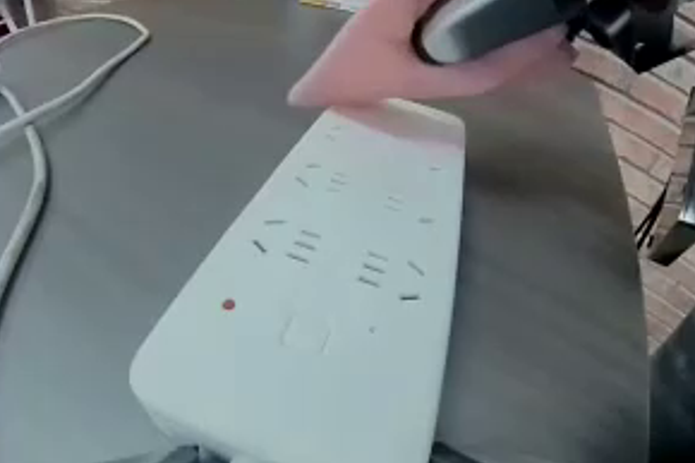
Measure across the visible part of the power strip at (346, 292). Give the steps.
Physical size ≈ 8.5 cm
Opposite edges: (218, 241), (449, 333)
Apparent size = √((449 − 218)² + (333 − 241)²) = 249 px
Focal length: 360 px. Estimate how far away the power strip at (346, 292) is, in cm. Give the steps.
Depth = focal length × physical size ÷ apparent size = 360 × 8.5 ÷ 249 = 12.3 cm
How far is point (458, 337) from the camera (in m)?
0.15
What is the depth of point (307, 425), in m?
0.09
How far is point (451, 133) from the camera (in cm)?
20.2
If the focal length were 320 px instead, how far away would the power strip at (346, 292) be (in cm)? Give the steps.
Depth = focal length × physical size ÷ apparent size = 320 × 8.5 ÷ 249 = 10.9 cm
